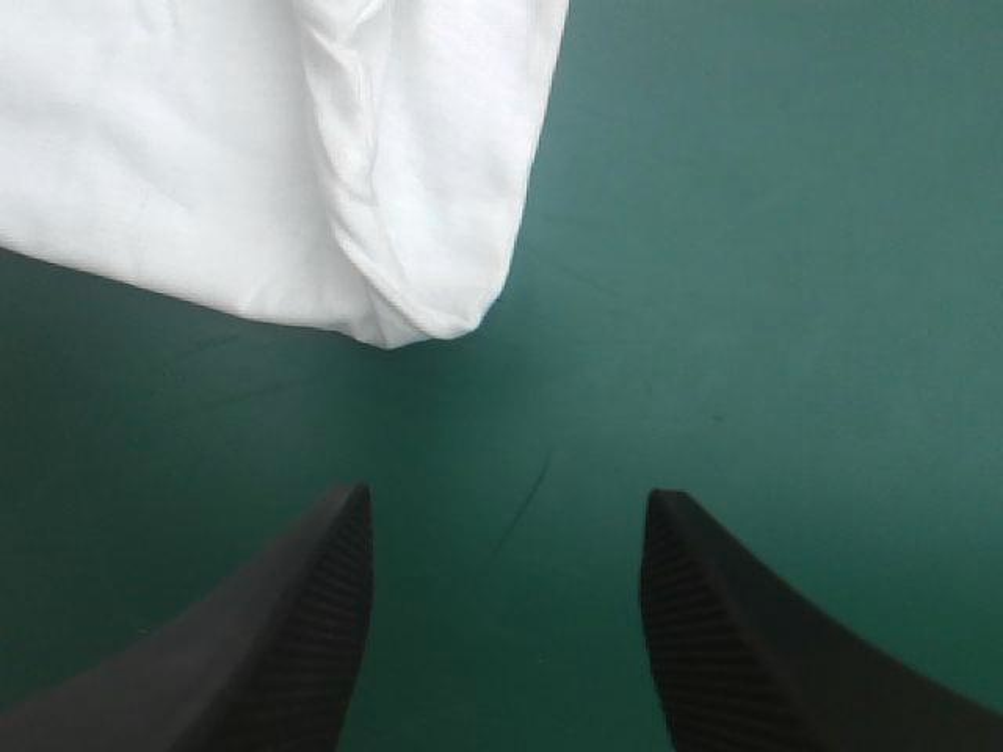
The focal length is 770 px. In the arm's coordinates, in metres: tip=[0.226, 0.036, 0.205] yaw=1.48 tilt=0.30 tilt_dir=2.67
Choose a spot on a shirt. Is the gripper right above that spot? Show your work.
Shirt: at (204, 157)
Spot straight below the gripper: (458, 410)
Gap right in the image ~ -0.075 m
Gap up in the image ~ 0.075 m
Image right, in the arm's axes = (cos(yaw), sin(yaw)) = (cos(1.48), sin(1.48)) = (0.091, 0.996)
Image up, in the arm's axes = (-sin(yaw), cos(yaw)) = (-0.996, 0.091)
Move = gap right * image right + gap up * image up = -0.075 * (0.091, 0.996) + 0.075 * (-0.996, 0.091) = (-0.082, -0.068) m
Target = tip + move = (0.226, 0.036) + (-0.082, -0.068) = (0.144, -0.032) m
Distance to move = sqrt((-0.082)**2 + (-0.068)**2) = 0.107 m
Lined up (within 0.02 m)? 0.107 >= 0.02, so no
